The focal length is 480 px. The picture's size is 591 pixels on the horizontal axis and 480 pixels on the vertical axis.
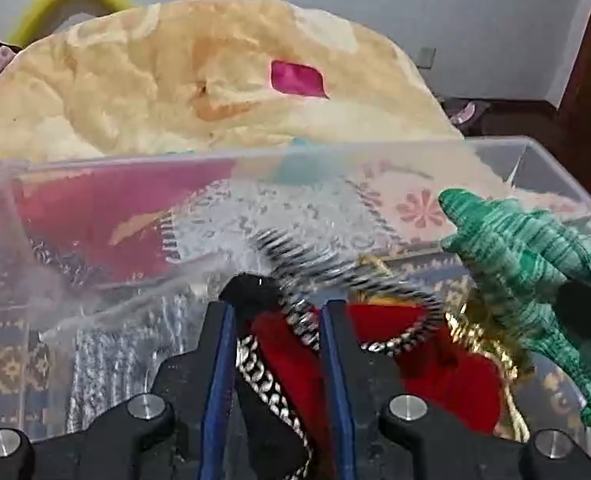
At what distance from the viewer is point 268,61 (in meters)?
0.674

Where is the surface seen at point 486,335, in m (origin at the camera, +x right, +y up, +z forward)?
(0.067, -0.034, 0.157)

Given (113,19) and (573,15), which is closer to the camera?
(113,19)

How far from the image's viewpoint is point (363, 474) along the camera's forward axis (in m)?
0.071

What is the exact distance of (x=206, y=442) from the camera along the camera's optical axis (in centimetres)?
7.8

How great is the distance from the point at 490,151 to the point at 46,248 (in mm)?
209

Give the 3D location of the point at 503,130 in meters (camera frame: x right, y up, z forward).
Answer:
(0.932, 0.472, 1.960)

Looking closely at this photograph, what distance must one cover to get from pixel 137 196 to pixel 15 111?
498 mm

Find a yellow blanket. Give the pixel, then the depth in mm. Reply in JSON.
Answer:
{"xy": [203, 73], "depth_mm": 637}

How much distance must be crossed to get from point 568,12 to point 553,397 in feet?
7.604

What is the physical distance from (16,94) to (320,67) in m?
0.455

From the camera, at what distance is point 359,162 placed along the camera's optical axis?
205mm

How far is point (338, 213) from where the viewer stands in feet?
0.699

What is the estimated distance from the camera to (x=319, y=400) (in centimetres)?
13.6

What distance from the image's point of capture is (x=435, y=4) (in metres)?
1.606

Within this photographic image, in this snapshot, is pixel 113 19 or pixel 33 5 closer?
pixel 113 19

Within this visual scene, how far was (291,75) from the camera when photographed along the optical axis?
669 millimetres

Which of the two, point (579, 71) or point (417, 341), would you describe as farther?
point (579, 71)
